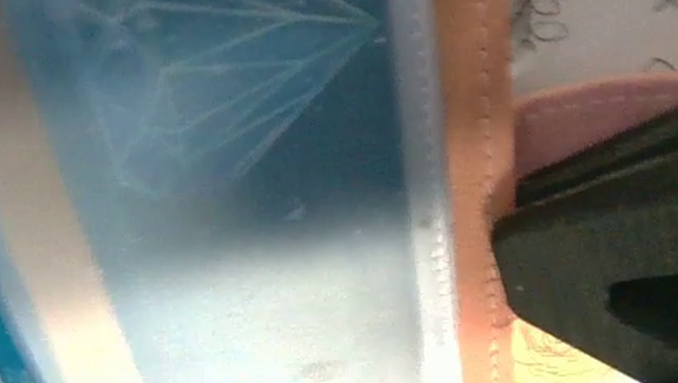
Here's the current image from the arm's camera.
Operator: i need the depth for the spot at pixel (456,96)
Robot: 9.1 cm
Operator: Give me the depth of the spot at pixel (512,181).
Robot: 9.9 cm
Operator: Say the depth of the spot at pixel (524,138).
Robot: 10.0 cm
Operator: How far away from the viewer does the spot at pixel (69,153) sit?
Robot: 8.1 cm
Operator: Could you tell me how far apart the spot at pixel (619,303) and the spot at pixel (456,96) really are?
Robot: 3.1 cm
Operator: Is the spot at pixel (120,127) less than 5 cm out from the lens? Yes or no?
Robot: no
